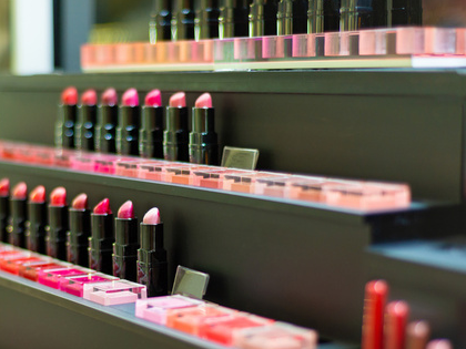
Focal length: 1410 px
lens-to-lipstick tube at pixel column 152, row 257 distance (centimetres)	126
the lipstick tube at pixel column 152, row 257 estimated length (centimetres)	8
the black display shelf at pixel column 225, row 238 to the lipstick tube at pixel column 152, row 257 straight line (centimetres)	8
